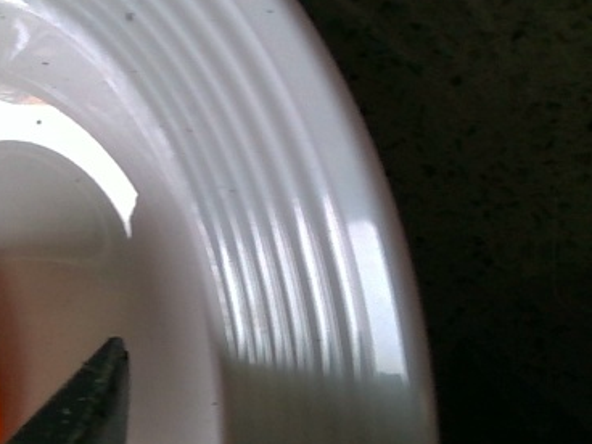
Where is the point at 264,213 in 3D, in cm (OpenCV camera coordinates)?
(-0.4, -0.1, 8.6)

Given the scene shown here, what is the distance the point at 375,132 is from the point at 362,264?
36 millimetres

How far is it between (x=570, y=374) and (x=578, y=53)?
4.6 centimetres

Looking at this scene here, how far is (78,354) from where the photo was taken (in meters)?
0.127

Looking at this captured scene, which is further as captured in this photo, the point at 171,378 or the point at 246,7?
the point at 171,378

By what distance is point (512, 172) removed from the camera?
9.9 cm

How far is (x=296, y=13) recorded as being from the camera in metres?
0.082

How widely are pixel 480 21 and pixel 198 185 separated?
0.050 m

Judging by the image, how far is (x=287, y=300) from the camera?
0.277 ft

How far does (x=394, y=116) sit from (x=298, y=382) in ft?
0.153

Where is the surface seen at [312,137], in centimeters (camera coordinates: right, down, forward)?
(0.2, -1.0, 8.0)

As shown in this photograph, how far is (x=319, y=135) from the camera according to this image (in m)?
0.079

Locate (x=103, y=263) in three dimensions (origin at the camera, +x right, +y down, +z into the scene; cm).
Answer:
(-3.8, 0.8, 12.5)

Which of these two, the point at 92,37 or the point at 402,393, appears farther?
the point at 92,37

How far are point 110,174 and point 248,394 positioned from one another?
0.055m

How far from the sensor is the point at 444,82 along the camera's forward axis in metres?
0.103

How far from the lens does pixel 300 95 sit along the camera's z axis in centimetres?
8.0

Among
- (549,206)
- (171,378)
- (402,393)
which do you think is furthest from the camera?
(171,378)

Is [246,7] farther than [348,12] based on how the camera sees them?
No

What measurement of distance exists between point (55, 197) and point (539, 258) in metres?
0.092

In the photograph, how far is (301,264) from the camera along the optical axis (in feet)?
0.271

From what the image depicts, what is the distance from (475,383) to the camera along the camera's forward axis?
9.6 centimetres

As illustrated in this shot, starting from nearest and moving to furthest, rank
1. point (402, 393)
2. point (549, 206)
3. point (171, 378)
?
point (402, 393) < point (549, 206) < point (171, 378)
